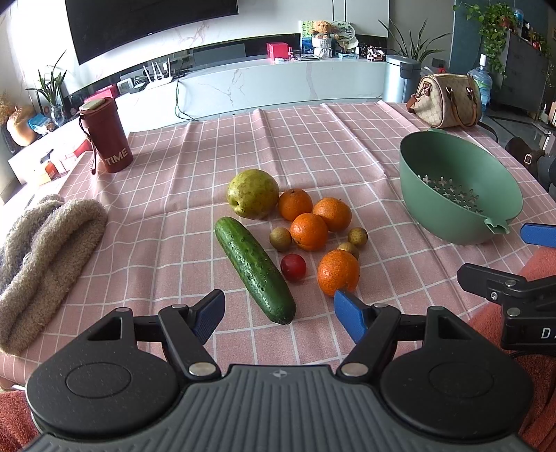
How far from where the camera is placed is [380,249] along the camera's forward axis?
29.5cm

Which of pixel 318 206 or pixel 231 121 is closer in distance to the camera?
pixel 318 206

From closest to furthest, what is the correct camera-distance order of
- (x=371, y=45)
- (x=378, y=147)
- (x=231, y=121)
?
(x=378, y=147)
(x=231, y=121)
(x=371, y=45)

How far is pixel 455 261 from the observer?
273 mm

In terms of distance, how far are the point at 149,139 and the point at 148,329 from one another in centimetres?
60.9

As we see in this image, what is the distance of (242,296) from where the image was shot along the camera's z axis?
10.60 inches

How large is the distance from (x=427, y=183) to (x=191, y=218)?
1.236 ft

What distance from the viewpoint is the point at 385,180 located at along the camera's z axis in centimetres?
37.4

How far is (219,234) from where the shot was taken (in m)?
0.295

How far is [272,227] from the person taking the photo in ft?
1.088

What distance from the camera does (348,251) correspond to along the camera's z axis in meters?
0.269

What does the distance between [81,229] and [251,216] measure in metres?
0.268

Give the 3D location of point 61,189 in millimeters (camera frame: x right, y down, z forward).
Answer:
(-536, -106, 464)

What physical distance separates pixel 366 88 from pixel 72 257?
2.011 m

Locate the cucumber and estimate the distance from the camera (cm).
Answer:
(254, 269), 24.9 cm

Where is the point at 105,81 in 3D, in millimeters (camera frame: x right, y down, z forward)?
(-1346, -1165, 1419)

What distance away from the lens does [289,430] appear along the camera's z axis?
3.9 cm

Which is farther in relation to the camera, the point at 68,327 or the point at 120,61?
the point at 120,61
